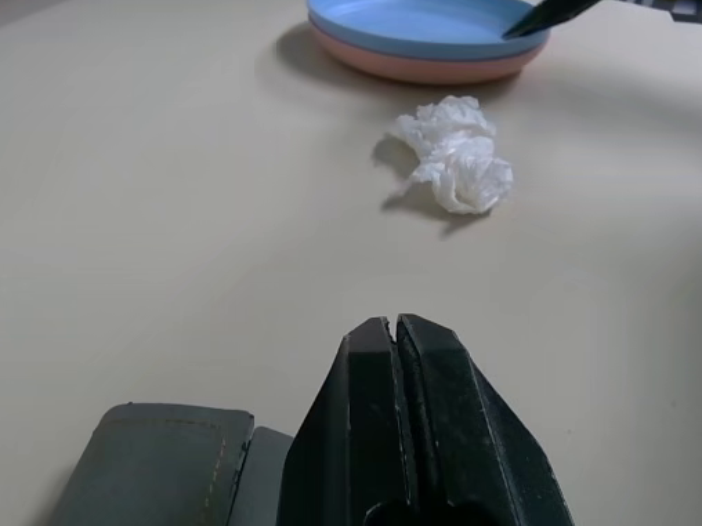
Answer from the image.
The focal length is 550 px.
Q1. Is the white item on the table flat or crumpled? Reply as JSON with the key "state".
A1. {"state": "crumpled"}

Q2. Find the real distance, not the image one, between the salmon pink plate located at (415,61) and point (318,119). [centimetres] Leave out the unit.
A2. 8.4

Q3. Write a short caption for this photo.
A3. Robot gripper over a pale tabletop

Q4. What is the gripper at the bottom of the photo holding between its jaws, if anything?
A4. Nothing

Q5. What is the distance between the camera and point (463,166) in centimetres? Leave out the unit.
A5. 26.5

